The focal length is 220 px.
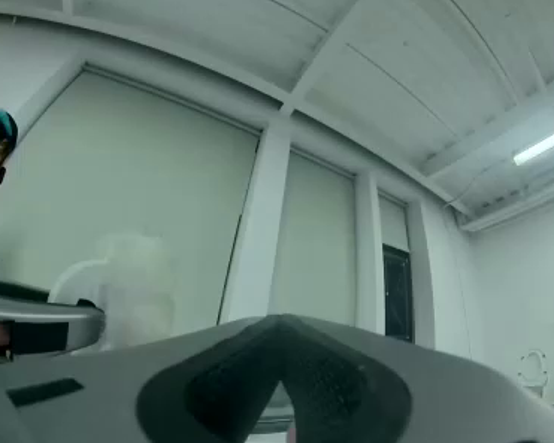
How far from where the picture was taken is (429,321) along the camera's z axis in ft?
5.868

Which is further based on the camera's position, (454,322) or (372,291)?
(454,322)

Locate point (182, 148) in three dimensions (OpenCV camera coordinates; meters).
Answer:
(-0.632, -0.479, 1.397)

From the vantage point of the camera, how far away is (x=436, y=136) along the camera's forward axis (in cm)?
182.0

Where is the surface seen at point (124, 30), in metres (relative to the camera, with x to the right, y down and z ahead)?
(-1.058, -1.263, 1.054)

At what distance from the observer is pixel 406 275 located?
215.4 centimetres

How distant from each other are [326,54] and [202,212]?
1288 mm

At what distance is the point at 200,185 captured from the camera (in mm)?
1381

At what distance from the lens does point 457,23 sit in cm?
89.8

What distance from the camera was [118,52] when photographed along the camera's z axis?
1.140 m

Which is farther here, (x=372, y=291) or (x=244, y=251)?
(x=372, y=291)

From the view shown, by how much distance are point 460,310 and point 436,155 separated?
5.806 ft

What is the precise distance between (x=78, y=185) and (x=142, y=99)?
767 millimetres

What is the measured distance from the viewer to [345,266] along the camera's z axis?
67.09 inches

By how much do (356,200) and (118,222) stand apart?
1834 millimetres

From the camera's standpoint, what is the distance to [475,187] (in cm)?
232.3

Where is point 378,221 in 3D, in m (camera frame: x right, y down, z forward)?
(0.856, 0.009, 1.794)

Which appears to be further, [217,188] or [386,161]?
[386,161]

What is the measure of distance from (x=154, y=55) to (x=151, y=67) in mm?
107

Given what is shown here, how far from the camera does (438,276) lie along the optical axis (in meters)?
1.988

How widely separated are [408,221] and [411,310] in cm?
99.4
